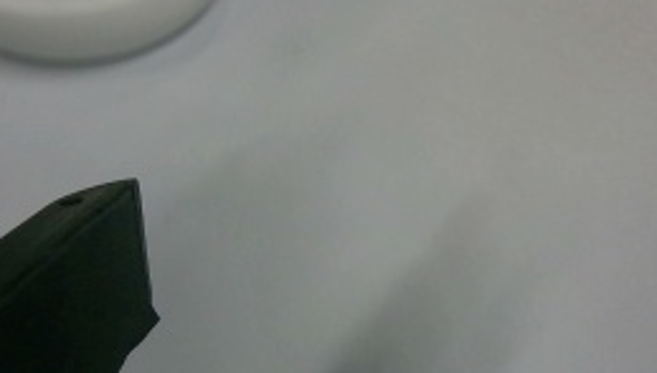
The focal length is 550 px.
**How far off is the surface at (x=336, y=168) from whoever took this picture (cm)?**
20.2 centimeters

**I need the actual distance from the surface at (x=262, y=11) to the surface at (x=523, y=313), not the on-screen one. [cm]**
15.8 centimeters

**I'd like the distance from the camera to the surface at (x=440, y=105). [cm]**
21.9 centimeters

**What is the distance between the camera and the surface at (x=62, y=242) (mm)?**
73 millimeters

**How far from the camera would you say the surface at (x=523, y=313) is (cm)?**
18.2 centimeters

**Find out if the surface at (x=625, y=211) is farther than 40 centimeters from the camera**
nope

